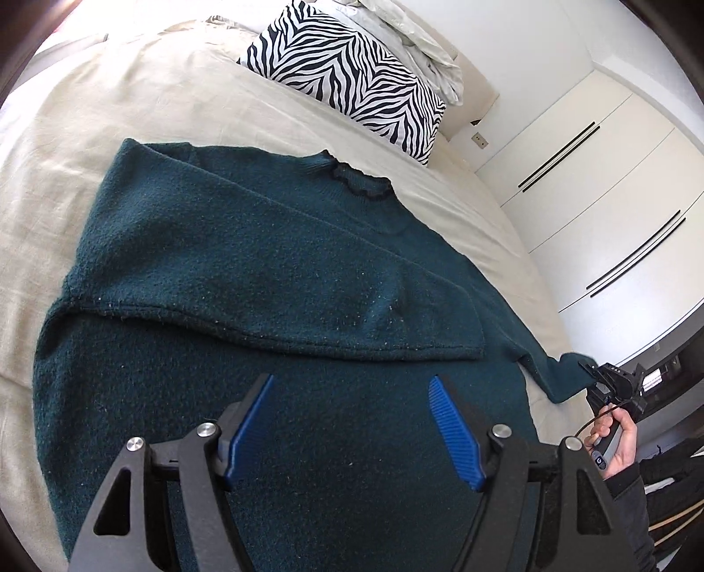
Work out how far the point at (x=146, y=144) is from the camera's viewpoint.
5.8 inches
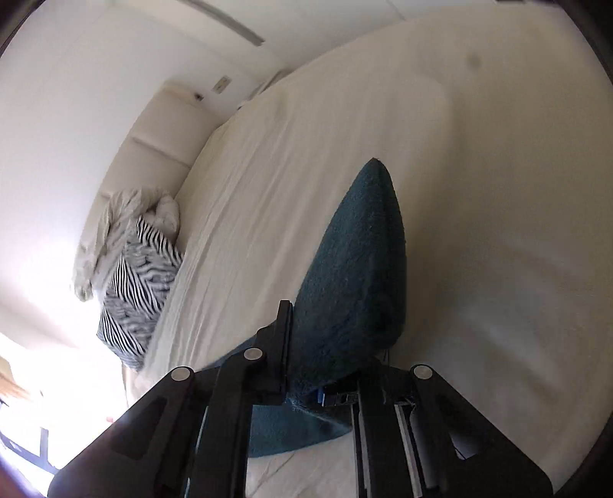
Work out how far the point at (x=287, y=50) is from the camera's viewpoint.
50.9 inches
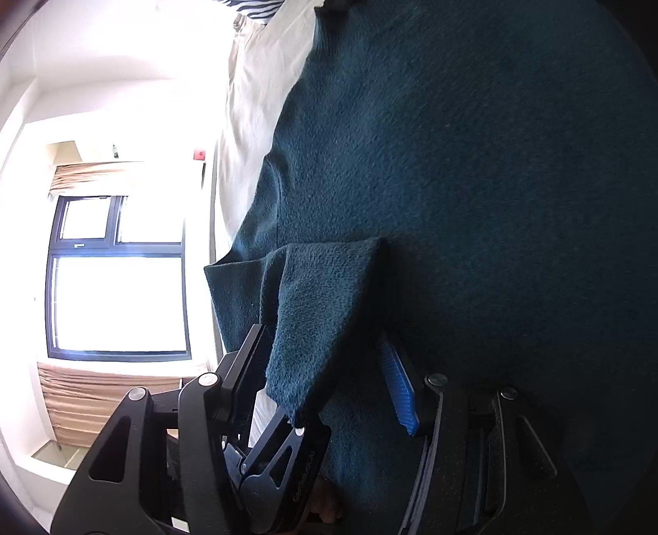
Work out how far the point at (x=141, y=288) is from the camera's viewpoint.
80.4 inches
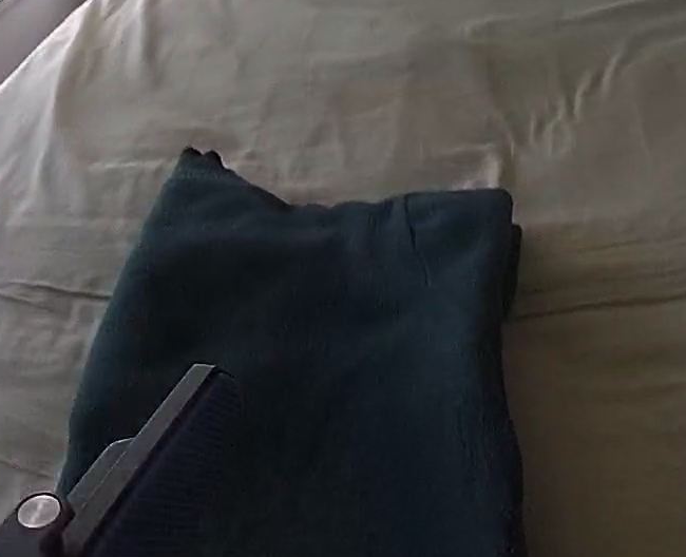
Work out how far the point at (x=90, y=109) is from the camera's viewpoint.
26.7 inches
